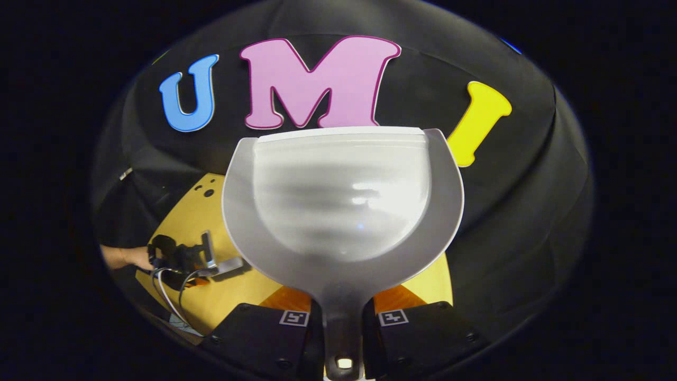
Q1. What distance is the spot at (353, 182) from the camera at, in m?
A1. Depth: 0.158 meters.

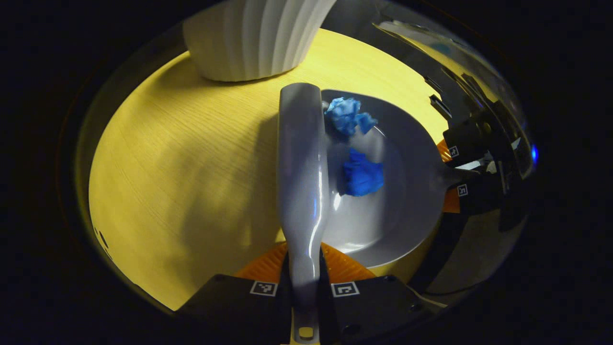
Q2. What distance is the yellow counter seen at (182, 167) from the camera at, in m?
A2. Depth: 0.150 meters.

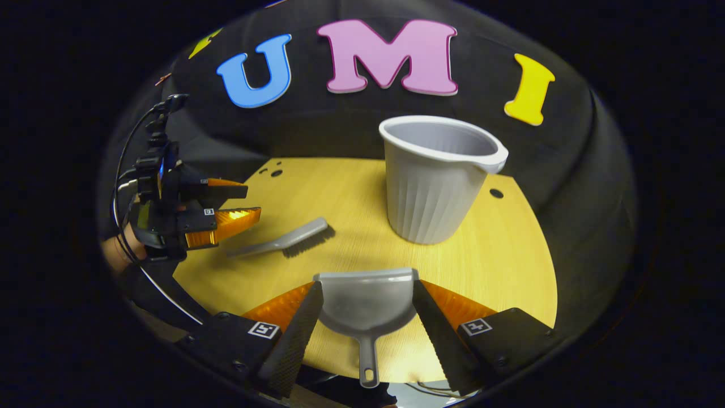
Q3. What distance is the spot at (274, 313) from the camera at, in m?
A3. Depth: 0.087 meters.

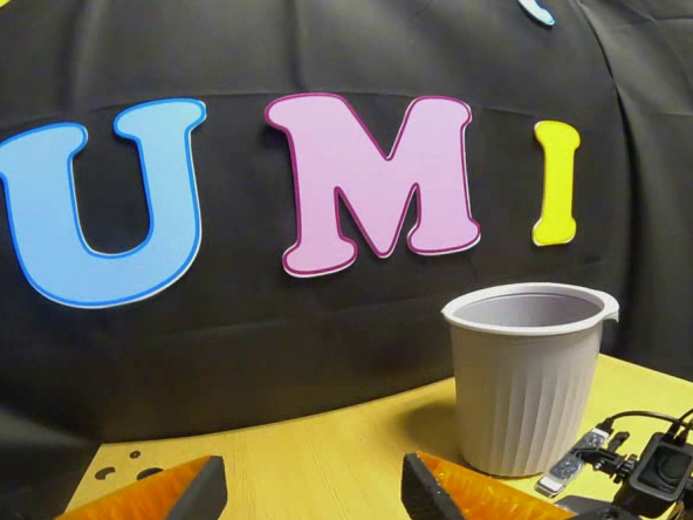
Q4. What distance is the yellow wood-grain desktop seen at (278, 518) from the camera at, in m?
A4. Depth: 0.376 meters.

